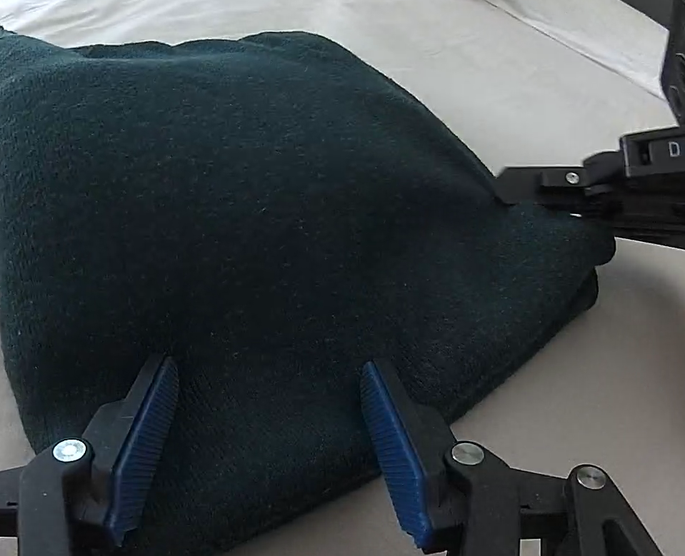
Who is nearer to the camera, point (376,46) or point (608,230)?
Point (608,230)

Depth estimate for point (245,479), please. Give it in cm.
10.2 centimetres

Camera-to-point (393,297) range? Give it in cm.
14.8 centimetres

